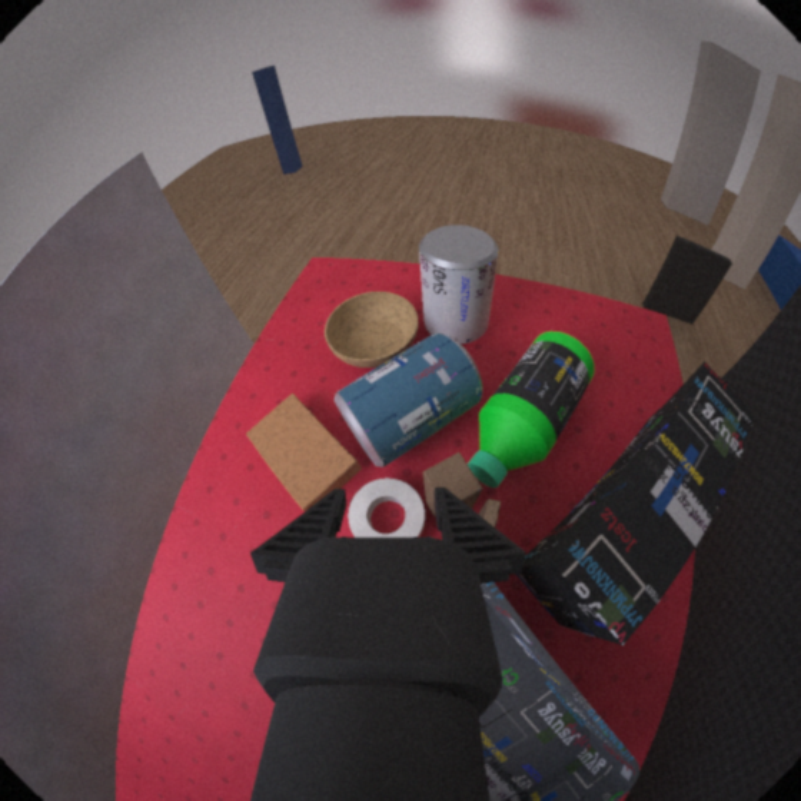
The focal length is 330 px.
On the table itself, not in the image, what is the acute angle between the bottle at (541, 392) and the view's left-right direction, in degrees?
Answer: 49 deg
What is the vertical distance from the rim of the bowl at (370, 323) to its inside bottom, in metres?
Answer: 0.03 metres
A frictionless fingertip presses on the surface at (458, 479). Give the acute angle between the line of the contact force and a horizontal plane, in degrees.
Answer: 90 deg
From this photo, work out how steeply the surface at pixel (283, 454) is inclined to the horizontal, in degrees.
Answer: 0 deg
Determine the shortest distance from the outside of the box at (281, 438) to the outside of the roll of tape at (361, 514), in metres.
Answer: 0.02 metres
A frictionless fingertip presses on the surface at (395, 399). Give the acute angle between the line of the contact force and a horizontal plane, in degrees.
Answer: 70 deg
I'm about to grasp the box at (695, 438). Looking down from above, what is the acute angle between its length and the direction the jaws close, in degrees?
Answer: 35 deg
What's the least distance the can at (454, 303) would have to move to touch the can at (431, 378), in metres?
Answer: 0.03 metres
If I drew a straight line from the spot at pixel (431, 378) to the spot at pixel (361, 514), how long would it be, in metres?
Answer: 0.12 metres
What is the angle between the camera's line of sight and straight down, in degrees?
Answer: 30 deg
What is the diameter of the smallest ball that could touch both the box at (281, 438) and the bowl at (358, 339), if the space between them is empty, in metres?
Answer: 0.06 metres
